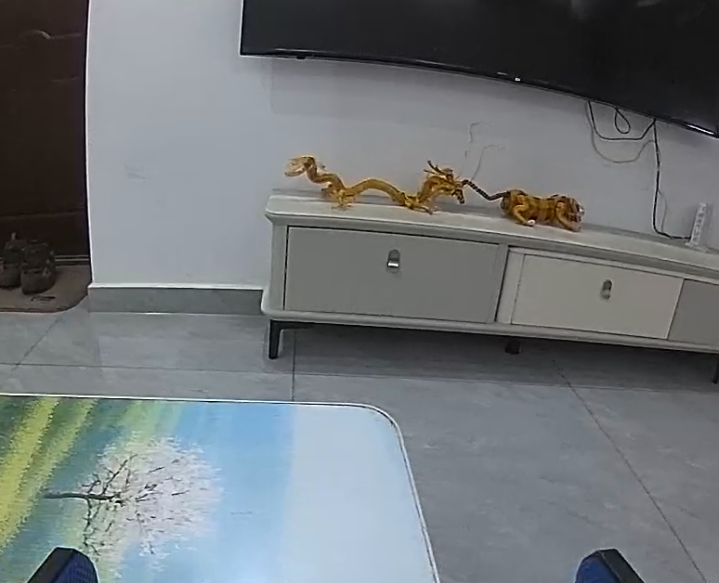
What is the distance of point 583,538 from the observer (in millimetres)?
987

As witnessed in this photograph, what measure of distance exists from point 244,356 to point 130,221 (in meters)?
0.60

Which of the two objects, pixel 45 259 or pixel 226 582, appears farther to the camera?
pixel 45 259

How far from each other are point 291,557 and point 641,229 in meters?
1.90

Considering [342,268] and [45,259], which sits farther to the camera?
[45,259]

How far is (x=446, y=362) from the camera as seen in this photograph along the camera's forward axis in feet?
5.43

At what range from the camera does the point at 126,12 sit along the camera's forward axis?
149.2 cm

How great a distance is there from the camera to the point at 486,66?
1.58m

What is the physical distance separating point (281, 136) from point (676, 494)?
1.44 m

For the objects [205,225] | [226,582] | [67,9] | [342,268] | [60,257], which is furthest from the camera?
[60,257]

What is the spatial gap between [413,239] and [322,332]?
17.96 inches

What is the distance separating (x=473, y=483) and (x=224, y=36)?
1.38m

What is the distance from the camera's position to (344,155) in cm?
170.1

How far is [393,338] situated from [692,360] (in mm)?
1170

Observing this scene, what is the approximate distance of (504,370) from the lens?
165.0 cm

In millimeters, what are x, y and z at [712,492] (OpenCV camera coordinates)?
(876, 451, 1147)

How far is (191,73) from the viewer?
1.57m

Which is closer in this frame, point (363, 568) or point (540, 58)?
point (363, 568)

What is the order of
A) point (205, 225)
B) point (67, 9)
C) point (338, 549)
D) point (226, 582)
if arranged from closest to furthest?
point (226, 582), point (338, 549), point (205, 225), point (67, 9)

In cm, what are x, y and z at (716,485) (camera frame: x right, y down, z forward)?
(91.3, 44.5, 118.1)

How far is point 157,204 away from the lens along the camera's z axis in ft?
5.61

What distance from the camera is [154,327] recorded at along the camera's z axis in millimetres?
1707

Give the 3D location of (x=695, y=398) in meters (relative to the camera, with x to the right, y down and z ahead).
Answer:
(1.105, 0.305, 1.621)
